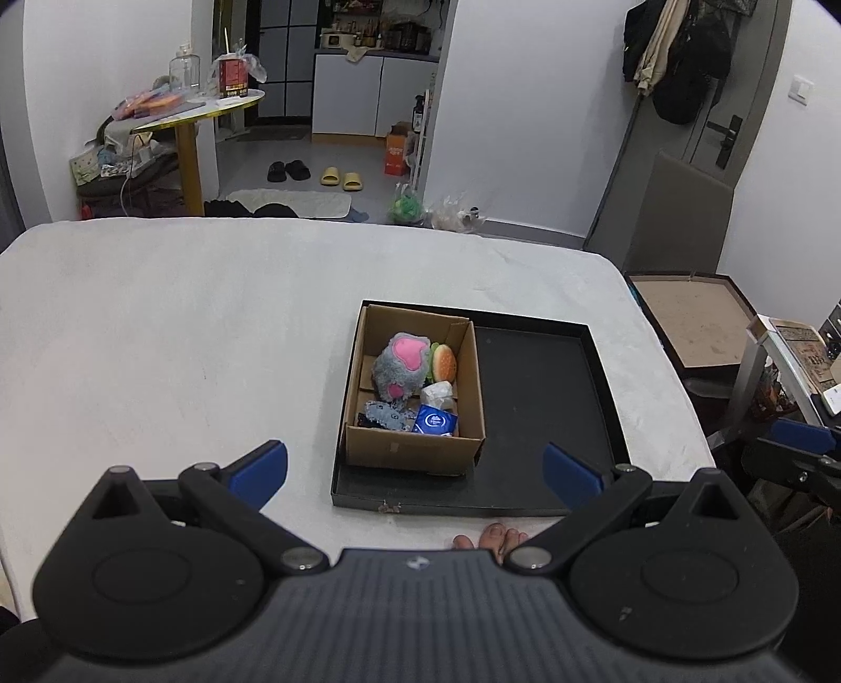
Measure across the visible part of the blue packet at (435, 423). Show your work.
Physical span ≈ 5.1 cm
Endpoints: (416, 417), (454, 429)
Apparent span = sqrt((454 - 416)^2 + (429 - 417)^2) = 40 px
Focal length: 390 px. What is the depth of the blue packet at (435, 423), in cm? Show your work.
Depth = focal length * physical span / apparent span = 390 * 5.1 / 40 = 49.7 cm
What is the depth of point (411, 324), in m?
0.558
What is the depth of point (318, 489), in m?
0.454
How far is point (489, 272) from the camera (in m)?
0.842
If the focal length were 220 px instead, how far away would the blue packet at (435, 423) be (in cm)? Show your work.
Depth = focal length * physical span / apparent span = 220 * 5.1 / 40 = 28.1 cm
